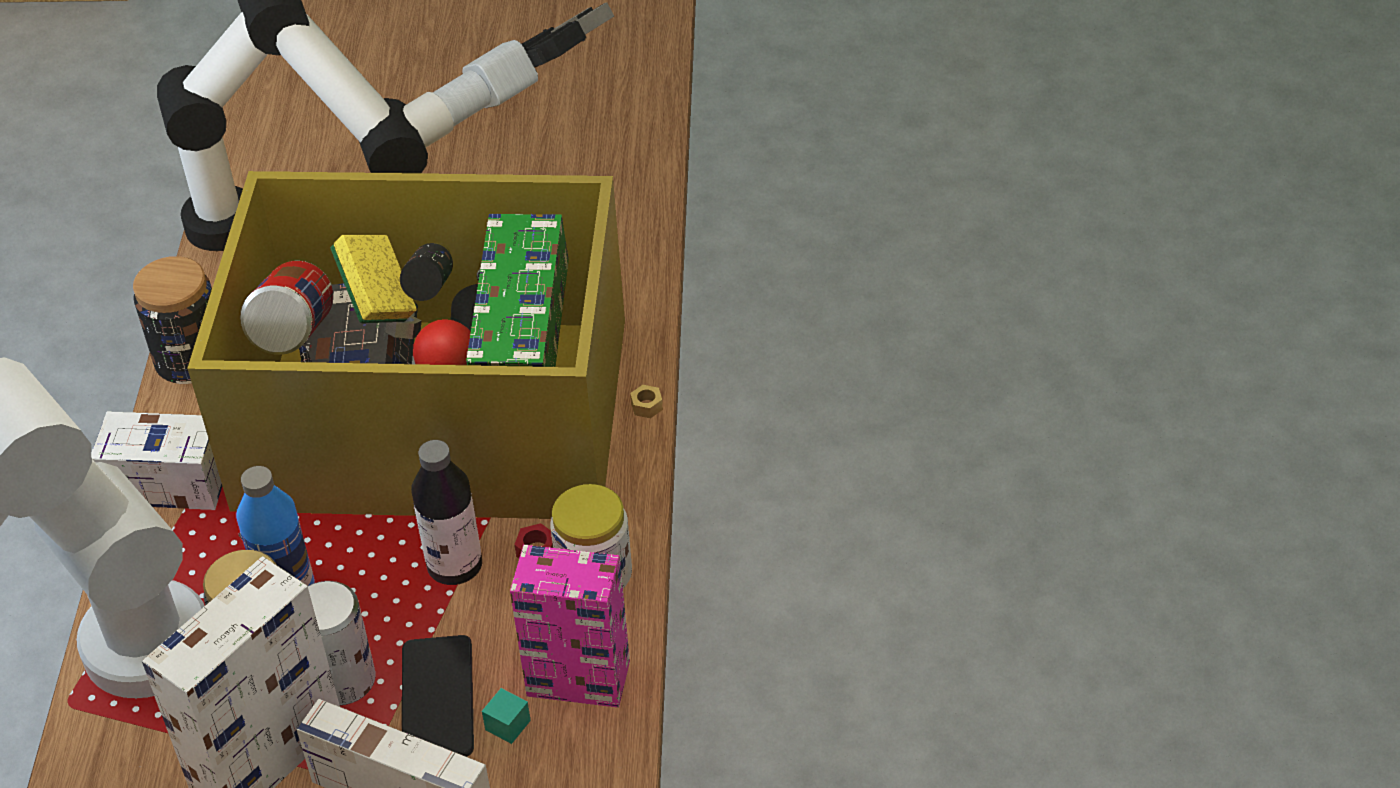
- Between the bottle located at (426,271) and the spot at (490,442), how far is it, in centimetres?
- About 20 cm, straight-line.
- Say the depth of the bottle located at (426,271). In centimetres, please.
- 226 cm, roughly.
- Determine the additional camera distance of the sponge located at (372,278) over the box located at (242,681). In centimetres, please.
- Roughly 30 cm.
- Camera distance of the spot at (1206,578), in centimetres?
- Approximately 300 cm.
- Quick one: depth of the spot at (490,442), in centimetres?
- 221 cm, roughly.
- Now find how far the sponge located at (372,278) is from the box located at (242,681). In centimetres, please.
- That's roughly 49 cm.
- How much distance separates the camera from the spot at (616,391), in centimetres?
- Close to 242 cm.
